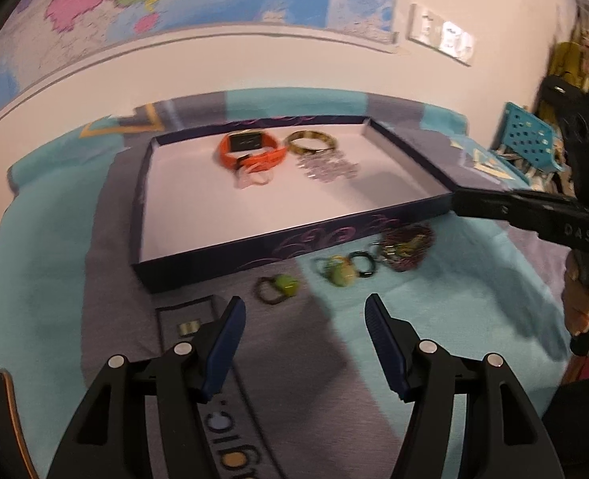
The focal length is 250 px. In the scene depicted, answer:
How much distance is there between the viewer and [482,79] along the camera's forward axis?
1.405 ft

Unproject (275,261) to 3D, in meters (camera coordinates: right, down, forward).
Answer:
(-0.013, 0.015, 0.167)

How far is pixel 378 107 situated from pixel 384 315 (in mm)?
442

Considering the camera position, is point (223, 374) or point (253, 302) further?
point (253, 302)

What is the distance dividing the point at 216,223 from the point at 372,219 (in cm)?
12.0

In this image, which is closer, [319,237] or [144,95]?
[319,237]

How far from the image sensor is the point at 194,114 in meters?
0.306

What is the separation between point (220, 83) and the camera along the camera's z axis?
0.995 ft

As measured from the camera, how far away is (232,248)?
5.49 inches

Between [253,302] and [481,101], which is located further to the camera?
[481,101]

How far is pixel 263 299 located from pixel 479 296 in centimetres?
17.5

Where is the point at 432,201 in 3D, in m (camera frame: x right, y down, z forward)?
(0.123, -0.034, 0.193)

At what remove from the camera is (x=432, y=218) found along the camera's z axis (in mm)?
219

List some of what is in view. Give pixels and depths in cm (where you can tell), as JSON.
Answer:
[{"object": "green-stone ring", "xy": [278, 289]}, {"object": "gold bangle", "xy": [312, 142]}, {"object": "shallow dark purple box", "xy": [263, 251], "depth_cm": 15.3}, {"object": "black ring", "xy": [362, 263]}, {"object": "yellow-green ring", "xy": [338, 273]}, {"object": "orange watch", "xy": [251, 150]}]

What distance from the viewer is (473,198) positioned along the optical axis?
0.128m

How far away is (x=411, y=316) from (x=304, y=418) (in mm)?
96

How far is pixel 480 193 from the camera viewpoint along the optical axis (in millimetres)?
124

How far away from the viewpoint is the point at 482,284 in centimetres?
16.7
